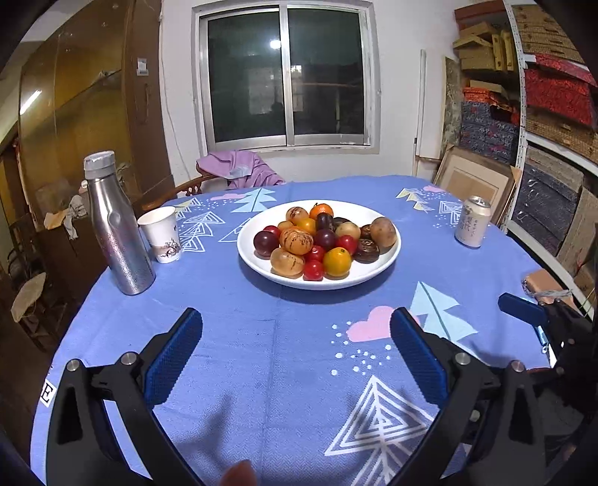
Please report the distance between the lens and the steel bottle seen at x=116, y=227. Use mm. 243 mm.
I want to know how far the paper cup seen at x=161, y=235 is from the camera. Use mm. 334 mm.
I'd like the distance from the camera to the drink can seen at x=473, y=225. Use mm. 335 mm.
